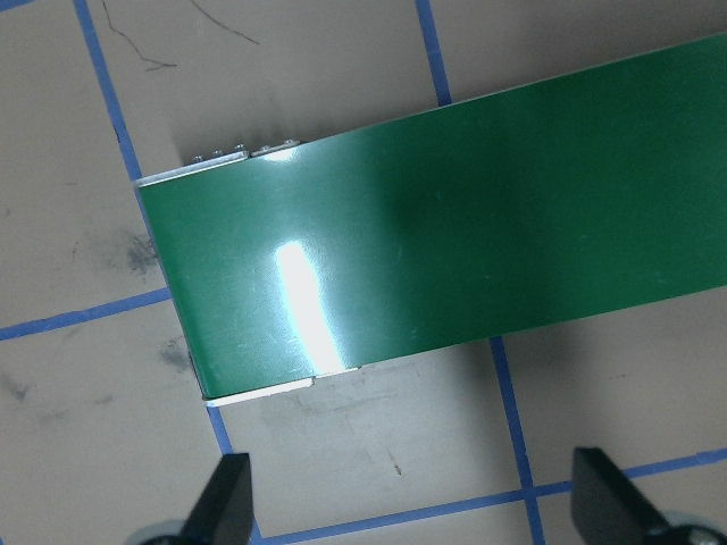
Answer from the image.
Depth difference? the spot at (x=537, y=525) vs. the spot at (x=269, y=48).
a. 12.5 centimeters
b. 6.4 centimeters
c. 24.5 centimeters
b
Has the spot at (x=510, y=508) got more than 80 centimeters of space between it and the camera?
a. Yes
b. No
b
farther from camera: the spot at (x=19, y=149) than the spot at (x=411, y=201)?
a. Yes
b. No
a
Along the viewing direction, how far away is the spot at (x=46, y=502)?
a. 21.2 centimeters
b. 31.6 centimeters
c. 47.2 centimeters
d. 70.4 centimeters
c
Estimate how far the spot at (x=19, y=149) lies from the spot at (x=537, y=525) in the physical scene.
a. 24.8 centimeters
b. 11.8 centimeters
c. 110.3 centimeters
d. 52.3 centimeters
d
